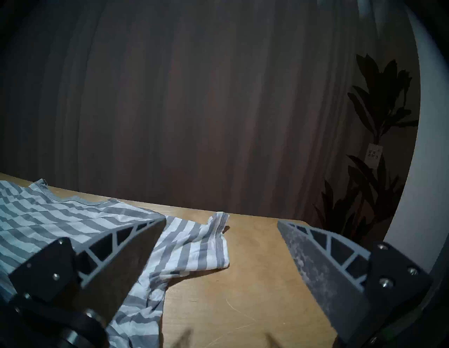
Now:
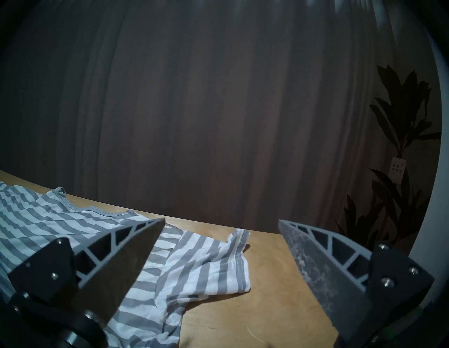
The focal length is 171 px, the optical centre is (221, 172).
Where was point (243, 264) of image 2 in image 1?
[222, 243]
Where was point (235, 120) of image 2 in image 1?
[216, 108]
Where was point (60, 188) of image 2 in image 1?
[42, 180]
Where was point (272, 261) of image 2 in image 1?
[250, 240]
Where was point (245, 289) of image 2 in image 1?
[224, 265]
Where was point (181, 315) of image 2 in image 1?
[164, 291]
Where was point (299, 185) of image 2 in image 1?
[278, 171]
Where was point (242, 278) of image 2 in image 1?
[221, 255]
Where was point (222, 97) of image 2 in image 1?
[203, 85]
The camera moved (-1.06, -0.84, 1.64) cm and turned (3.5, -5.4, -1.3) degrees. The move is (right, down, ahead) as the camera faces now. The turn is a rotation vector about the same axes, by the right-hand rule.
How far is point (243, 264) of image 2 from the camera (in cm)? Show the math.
In image 1: (222, 243)
Lens distortion: small
Without the rotation = (222, 243) rotated by (-3.5, 5.4, 1.3) degrees = (237, 256)
Disparity in y = 256 - 264 = -8 px, too small to triangulate
Estimated depth ~ 28.8 cm
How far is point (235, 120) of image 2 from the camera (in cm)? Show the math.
In image 1: (216, 108)
Lens distortion: small
Without the rotation = (216, 108) rotated by (-3.5, 5.4, 1.3) degrees = (233, 120)
Disparity in x = 233 - 235 = -2 px, too small to triangulate
Estimated depth ~ 94.8 cm
